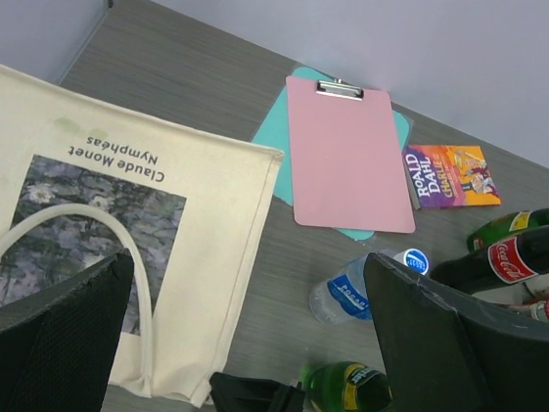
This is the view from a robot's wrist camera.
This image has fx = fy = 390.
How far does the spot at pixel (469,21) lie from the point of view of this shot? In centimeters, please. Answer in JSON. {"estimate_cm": 62.9}
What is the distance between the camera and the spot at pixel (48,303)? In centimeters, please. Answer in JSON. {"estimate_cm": 9.0}
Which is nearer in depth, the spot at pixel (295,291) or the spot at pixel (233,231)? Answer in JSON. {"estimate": "spot at pixel (233,231)"}
